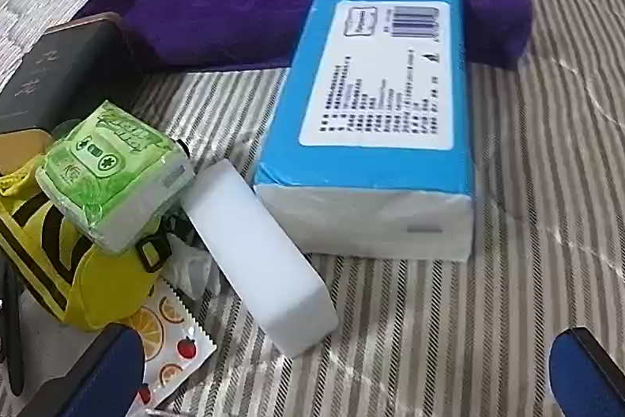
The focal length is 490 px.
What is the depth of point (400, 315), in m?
0.22
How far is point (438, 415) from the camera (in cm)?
18.7
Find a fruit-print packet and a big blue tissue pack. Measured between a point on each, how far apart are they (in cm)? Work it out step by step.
Fruit-print packet: pixel (177, 346), depth ≈ 20.8 cm
Big blue tissue pack: pixel (366, 164), depth ≈ 19.3 cm
Difference in the image plane ≈ 11.9 cm
Depth difference = 20.8 − 19.3 = 1.5 cm
Total distance = √(difference in the image plane² + depth difference²) = √(11.9² + 1.5²) = 12.0 cm
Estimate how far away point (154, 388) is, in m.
0.20
